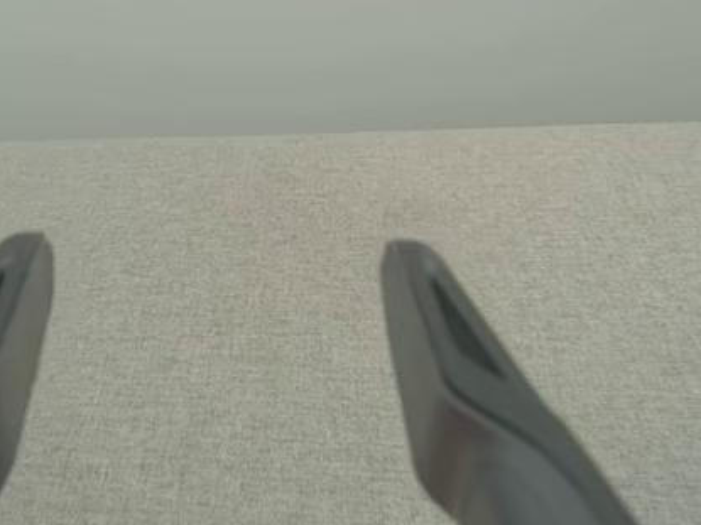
Distance of pixel 461,390 from the lens? -> Around 3.4 inches.
Compute the norm of the vector from pixel 612,194 to pixel 568,291. -> Around 3.4 inches.
what is distance of pixel 396,454 to the camera -> Around 11.8 inches.
For this image, determine the depth of pixel 612,194. -> Around 17.1 inches.
Is pixel 304,350 or is pixel 652,54 the farther one from the camera? -> Pixel 652,54.
distance camera pixel 568,291 -> Around 14.5 inches.
